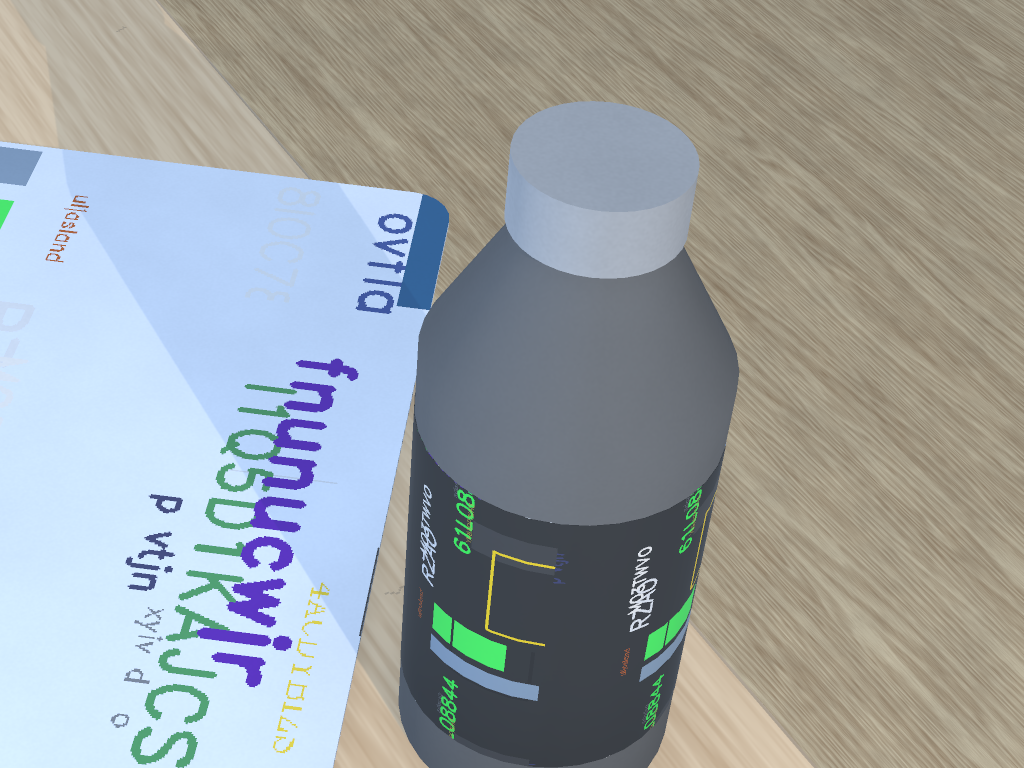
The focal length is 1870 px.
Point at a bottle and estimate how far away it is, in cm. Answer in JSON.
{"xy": [565, 457], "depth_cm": 30.3}
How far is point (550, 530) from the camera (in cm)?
31.3
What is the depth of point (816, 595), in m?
1.614
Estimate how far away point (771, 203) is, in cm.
203.3
